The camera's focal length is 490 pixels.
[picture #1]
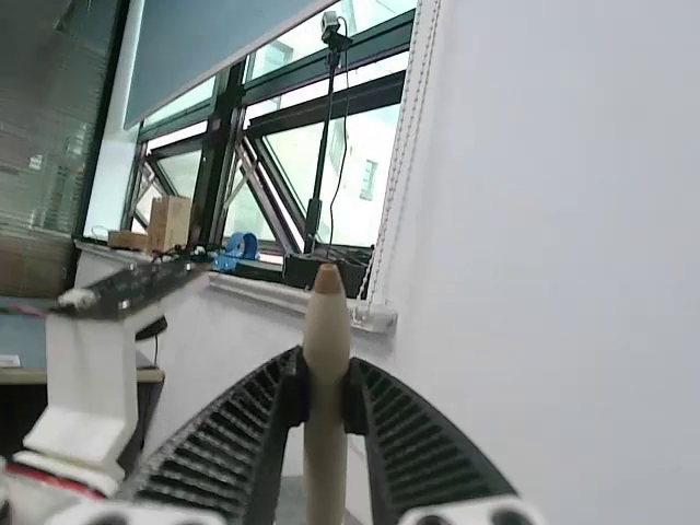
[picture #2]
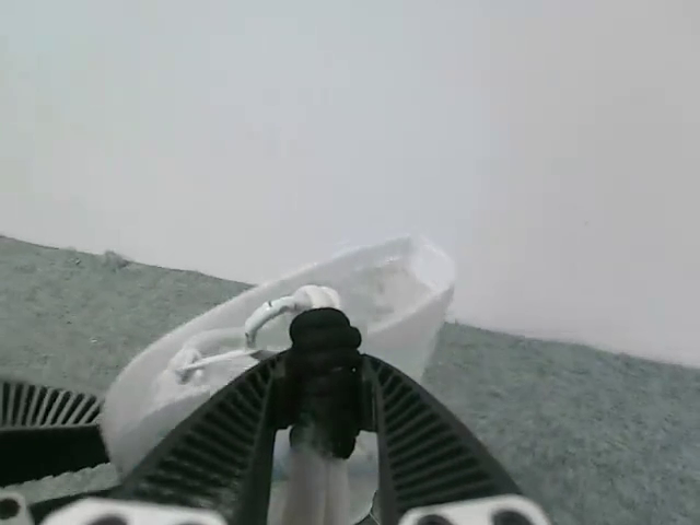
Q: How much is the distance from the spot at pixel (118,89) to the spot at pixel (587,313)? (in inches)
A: Estimated: 20.4 inches.
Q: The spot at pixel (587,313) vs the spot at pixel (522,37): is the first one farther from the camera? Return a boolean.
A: true
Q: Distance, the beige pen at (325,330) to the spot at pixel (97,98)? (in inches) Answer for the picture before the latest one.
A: About 88.0 inches.
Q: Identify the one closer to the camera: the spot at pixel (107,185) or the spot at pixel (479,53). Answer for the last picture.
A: The spot at pixel (479,53) sits closer.
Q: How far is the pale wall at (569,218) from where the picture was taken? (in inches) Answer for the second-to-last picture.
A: That's 18.7 inches.
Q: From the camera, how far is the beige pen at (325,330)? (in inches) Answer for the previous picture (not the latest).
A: Roughly 4.9 inches from the viewpoint.
